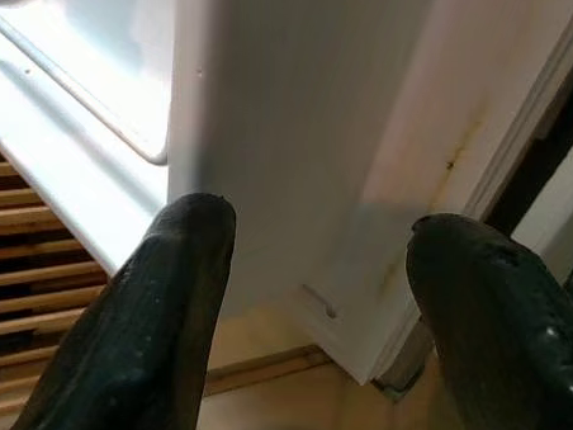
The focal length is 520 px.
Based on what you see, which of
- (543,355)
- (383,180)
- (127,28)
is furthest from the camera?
(127,28)

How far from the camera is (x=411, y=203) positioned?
0.473 ft

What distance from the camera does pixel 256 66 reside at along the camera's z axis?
97 millimetres

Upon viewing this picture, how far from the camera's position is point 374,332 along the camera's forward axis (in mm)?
176

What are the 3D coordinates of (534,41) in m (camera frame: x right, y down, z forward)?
(0.055, -0.039, 0.112)

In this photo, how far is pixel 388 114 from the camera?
0.14m

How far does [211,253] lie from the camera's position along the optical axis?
8.1 cm

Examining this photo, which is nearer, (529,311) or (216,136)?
(529,311)

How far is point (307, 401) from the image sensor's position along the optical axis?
892 millimetres

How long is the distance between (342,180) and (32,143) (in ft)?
0.41

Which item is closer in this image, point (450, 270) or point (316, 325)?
point (450, 270)

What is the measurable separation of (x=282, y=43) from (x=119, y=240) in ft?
0.32

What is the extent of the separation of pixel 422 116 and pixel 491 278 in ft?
0.23

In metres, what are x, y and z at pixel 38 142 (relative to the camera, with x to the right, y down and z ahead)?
(-0.096, -0.028, 0.197)

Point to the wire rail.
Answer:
(29, 56)

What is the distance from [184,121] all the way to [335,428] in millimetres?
871

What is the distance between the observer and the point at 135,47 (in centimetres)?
22.2

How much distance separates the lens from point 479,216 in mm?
141
